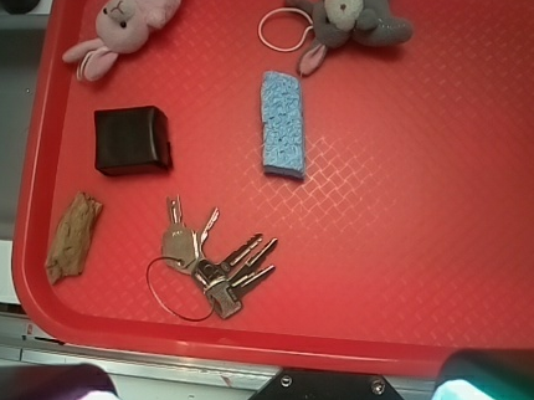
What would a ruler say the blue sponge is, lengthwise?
Around 0.075 m.
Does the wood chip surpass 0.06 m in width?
No.
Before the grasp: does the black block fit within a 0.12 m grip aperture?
Yes.
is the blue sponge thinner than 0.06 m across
Yes.
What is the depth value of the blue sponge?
Around 0.296 m.
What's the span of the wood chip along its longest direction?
Around 0.069 m.
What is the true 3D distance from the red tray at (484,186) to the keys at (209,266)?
Around 0.216 m.
